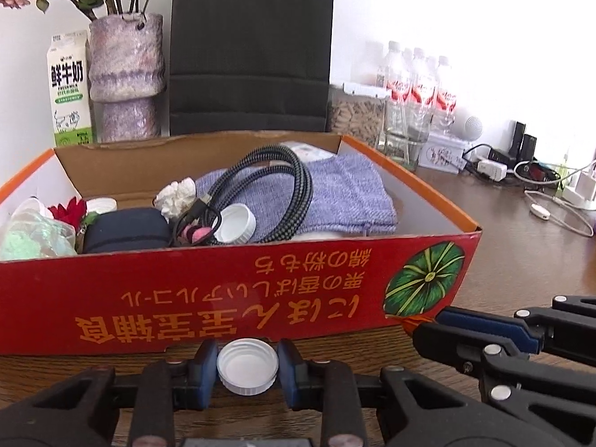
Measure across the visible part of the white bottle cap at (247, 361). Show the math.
True span ~ 2.4 cm
Endpoints: (247, 338), (247, 396)
Apparent span = 396 - 338 = 58 px
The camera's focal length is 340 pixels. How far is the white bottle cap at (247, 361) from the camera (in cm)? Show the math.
Distance from the camera = focal length * true span / apparent span = 340 * 2.4 / 58 = 14.1 cm
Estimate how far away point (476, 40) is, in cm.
48.8
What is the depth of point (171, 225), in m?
0.245
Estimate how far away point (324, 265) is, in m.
0.158
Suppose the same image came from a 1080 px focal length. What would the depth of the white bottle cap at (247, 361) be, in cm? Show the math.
Distance from the camera = focal length * true span / apparent span = 1080 * 2.4 / 58 = 44.7 cm
